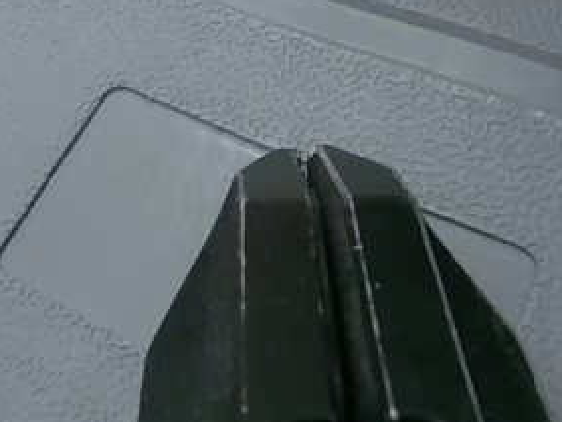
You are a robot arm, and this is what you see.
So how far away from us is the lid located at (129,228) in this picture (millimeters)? 105 mm
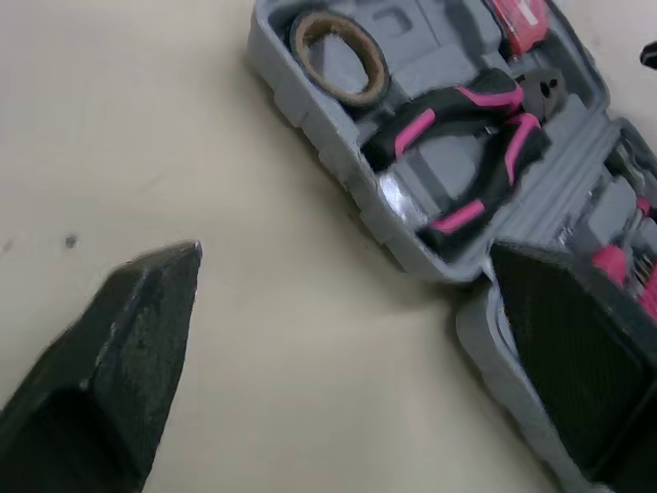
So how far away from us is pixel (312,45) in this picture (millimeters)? 144 mm
